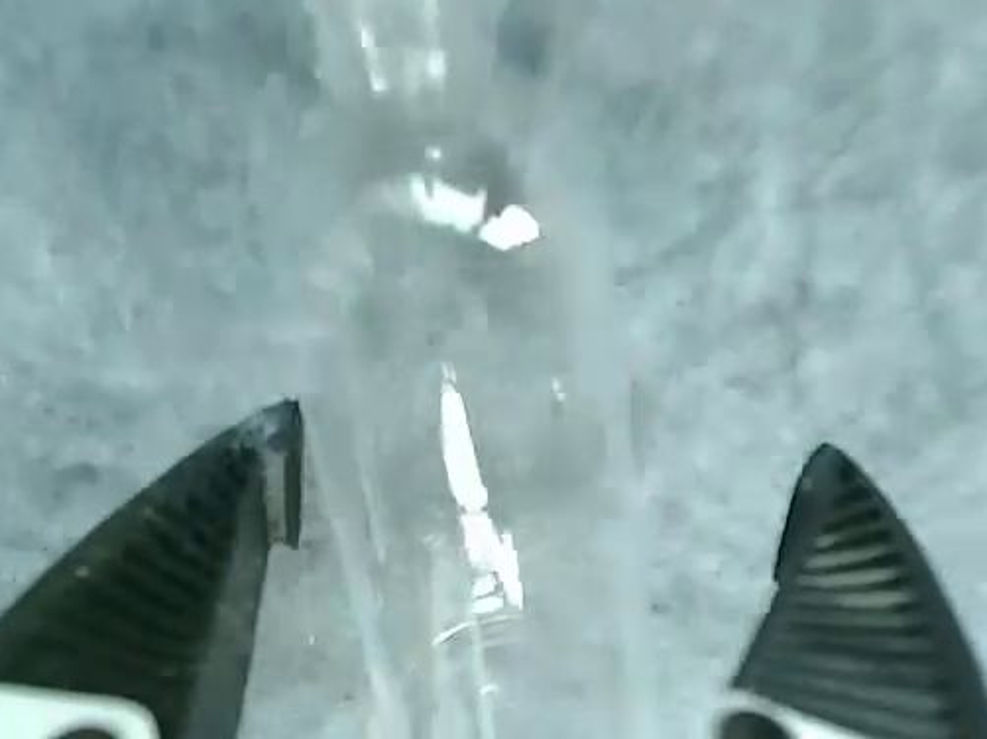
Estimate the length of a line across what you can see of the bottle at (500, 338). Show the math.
Real span ≈ 4.4 cm
Edge pixels: (313, 357), (604, 328)
Span in pixels = √((604 - 313)² + (357 - 328)²) = 292 px
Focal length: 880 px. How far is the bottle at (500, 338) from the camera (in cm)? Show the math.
Distance = focal length · real span / span in pixels = 880 · 4.4 / 292 = 13.3 cm
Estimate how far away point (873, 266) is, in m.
0.13
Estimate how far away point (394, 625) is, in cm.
15.3
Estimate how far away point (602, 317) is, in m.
0.13
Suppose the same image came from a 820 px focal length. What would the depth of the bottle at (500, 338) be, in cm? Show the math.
Distance = focal length · real span / span in pixels = 820 · 4.4 / 292 = 12.4 cm
